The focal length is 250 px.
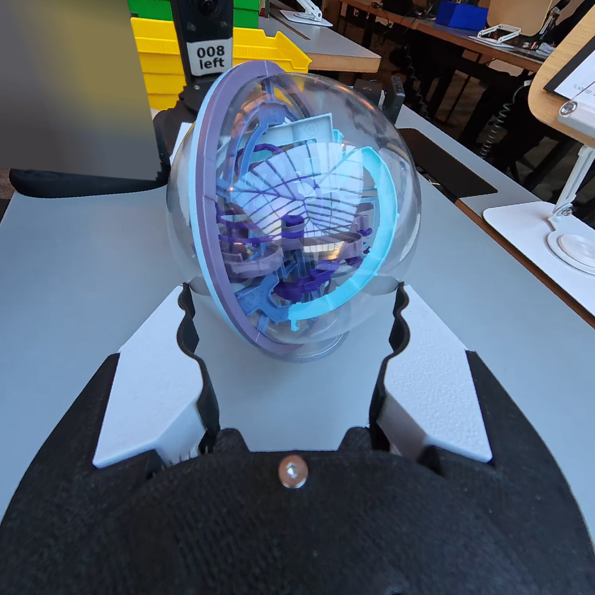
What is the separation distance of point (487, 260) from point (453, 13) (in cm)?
237.5

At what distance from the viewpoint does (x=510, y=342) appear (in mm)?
251

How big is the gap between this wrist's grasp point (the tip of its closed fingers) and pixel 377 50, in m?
3.676

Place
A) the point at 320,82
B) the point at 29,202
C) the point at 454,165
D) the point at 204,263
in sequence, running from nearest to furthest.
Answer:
1. the point at 204,263
2. the point at 320,82
3. the point at 29,202
4. the point at 454,165

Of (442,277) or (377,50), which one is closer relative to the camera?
(442,277)

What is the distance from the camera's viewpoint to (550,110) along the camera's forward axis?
282mm

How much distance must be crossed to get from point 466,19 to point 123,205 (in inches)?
101.69

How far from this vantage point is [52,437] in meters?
0.060

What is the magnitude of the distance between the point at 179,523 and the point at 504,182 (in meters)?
0.616

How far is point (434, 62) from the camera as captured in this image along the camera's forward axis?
6.153 ft

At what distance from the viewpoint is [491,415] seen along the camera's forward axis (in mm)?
64

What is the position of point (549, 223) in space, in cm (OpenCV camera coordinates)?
(38.3, -11.2, 37.9)

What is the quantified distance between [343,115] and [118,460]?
15.6 cm

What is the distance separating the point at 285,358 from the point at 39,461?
0.542 feet

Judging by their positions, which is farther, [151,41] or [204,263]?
[151,41]

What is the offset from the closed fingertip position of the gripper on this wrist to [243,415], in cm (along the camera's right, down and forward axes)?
(-3.9, 10.1, 3.4)

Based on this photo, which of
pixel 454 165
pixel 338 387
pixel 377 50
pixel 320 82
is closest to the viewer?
pixel 320 82

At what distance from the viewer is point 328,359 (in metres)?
0.221

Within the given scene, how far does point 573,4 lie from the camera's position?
1.609 m

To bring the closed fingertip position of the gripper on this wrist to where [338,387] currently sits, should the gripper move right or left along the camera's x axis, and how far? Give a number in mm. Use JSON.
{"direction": "right", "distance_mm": 36}

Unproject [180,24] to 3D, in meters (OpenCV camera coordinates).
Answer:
(-0.088, -0.206, 0.189)

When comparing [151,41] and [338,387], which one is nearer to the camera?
[338,387]

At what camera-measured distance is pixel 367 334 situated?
0.239 meters

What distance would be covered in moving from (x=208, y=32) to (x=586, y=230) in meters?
0.547

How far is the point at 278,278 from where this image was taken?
0.120 metres

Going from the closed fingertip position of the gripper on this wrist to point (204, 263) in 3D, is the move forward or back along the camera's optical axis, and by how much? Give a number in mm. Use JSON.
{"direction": "back", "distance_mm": 53}

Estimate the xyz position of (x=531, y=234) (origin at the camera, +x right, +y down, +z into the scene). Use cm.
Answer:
(33.6, -9.1, 35.8)
